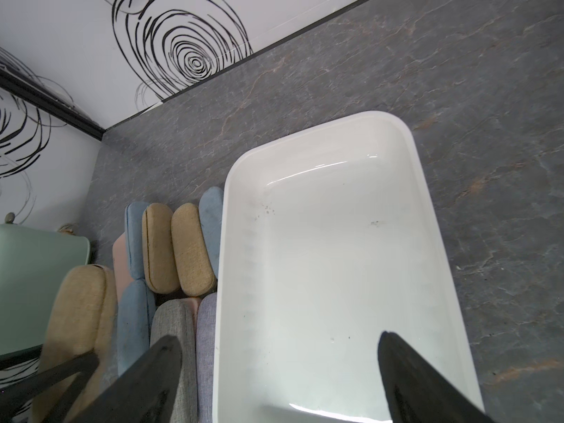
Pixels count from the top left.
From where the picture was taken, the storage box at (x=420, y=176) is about 0.237 meters away.
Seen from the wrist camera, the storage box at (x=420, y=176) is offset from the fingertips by 0.139 meters right.
